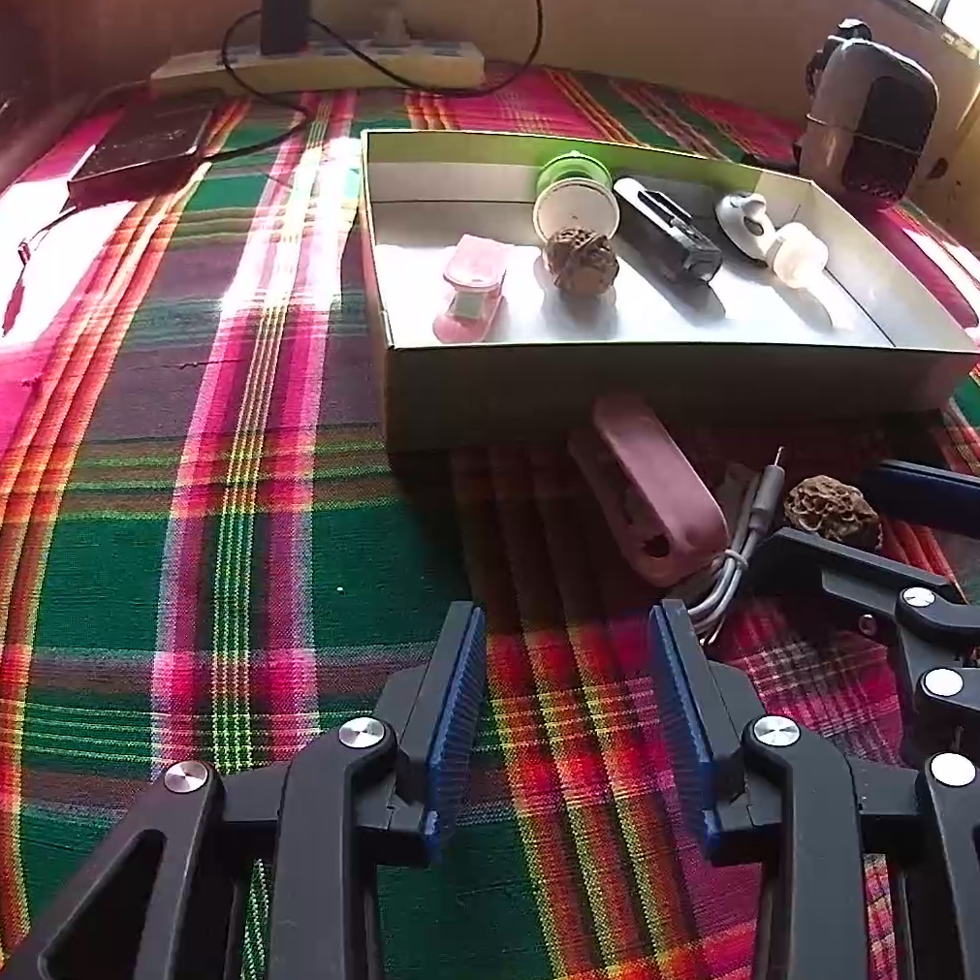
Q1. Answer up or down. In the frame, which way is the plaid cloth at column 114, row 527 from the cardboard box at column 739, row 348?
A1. down

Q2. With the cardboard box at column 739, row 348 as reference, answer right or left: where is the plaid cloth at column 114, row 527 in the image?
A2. left

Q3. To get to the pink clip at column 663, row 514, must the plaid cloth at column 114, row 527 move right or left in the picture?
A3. right

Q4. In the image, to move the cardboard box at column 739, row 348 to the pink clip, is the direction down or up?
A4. down

